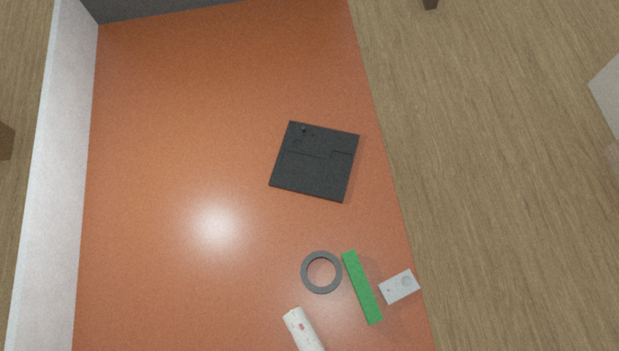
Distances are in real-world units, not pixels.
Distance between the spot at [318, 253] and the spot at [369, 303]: 17.8 cm
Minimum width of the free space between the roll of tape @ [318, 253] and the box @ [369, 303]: 0.9 cm
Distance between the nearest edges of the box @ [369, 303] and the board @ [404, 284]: 2.2 cm
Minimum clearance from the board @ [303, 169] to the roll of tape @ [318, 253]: 14.4 cm
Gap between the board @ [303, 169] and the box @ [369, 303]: 13.8 cm
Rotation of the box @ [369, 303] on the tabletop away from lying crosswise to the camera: 70°
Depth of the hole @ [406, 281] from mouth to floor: 0.6 cm
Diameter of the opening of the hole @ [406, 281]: 2.7 cm
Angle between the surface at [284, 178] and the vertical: 90°
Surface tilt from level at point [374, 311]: 0°
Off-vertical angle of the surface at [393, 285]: 90°
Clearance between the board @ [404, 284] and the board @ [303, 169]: 23.6 cm
